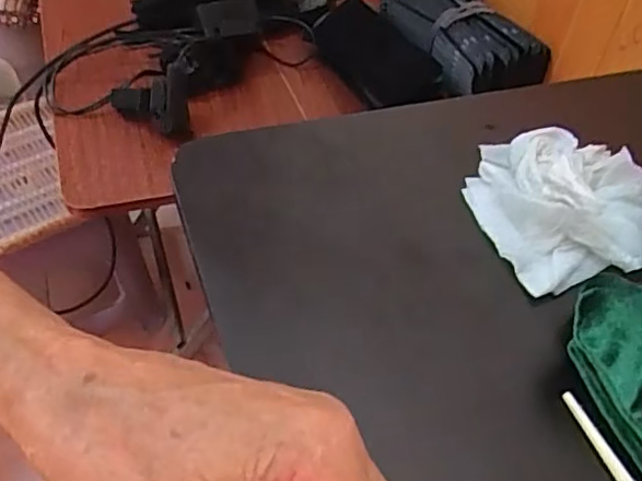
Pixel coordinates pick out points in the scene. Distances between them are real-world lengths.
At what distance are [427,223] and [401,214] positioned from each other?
1.6cm

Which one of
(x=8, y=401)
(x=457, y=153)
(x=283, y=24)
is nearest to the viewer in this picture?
(x=8, y=401)

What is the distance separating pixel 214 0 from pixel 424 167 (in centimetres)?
52.0

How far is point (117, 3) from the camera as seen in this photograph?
115.9cm

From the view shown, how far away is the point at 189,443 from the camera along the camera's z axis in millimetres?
160

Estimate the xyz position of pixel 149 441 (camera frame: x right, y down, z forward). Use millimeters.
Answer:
(-43, 50, 160)

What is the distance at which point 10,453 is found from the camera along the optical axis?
1133 mm

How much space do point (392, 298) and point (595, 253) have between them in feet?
0.39

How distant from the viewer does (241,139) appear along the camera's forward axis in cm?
40.4

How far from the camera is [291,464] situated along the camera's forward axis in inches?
6.42

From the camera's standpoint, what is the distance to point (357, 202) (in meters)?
0.37

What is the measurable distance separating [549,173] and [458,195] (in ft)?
0.19

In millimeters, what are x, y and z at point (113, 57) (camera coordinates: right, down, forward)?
(-272, -240, 840)

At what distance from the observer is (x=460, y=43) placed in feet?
2.53

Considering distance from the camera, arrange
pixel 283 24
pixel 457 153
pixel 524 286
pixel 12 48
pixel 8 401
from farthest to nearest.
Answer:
1. pixel 12 48
2. pixel 283 24
3. pixel 457 153
4. pixel 524 286
5. pixel 8 401

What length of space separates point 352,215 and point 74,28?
3.534 ft

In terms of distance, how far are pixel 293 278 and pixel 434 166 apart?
0.13m

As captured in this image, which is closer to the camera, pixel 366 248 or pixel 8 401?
pixel 8 401

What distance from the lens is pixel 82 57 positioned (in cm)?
83.8

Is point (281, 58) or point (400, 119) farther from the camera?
point (281, 58)

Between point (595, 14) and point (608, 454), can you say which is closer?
point (608, 454)

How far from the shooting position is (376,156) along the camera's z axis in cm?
40.0

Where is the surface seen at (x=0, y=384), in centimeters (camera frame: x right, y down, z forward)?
(-9.0, 4.0, 17.9)
